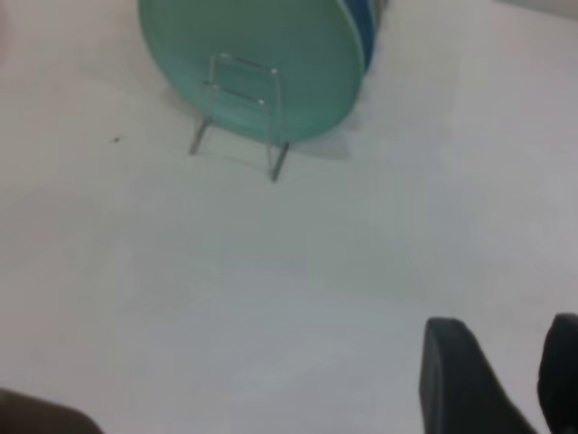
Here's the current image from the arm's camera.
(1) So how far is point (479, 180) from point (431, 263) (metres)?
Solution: approx 0.109 m
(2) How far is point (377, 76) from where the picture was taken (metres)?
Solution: Roughly 0.600 m.
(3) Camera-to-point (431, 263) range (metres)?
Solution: Depth: 0.498 m.
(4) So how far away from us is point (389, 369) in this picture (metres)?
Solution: Looks like 0.451 m.
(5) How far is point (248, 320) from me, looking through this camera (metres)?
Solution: Estimated at 0.461 m.
